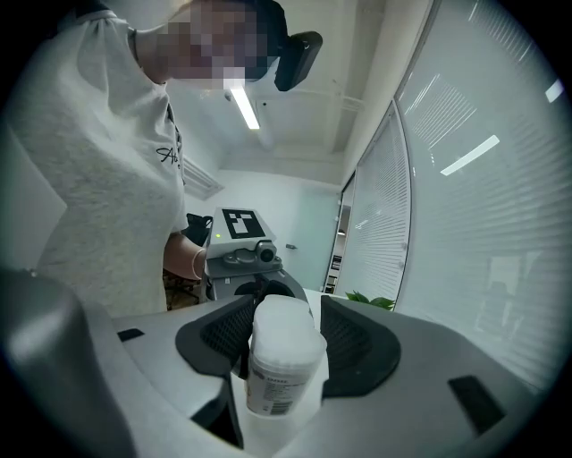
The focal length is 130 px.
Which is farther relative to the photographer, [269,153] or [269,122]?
[269,153]

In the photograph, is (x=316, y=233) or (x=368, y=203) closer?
(x=368, y=203)

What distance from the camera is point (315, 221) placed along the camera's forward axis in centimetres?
253.6

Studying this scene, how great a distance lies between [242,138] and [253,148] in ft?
1.183

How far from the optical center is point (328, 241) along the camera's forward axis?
2.447 m

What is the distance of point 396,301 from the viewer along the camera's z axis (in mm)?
499

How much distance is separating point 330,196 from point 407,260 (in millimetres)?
2234

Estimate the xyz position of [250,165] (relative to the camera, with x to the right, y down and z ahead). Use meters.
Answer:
(-0.906, -1.573, 2.971)

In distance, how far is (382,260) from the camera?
73.6 cm

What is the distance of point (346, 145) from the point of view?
2.550 meters

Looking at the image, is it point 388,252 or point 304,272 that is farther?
point 304,272

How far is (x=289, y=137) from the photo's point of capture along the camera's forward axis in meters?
2.709

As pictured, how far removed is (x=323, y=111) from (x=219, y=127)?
2304 millimetres

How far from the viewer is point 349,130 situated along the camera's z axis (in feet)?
7.054

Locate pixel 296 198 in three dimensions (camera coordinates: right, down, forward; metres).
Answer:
(0.149, -0.663, 2.667)

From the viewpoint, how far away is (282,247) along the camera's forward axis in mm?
2553

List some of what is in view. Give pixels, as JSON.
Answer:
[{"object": "lid", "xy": [289, 318]}]

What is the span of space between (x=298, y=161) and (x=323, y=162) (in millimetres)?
571
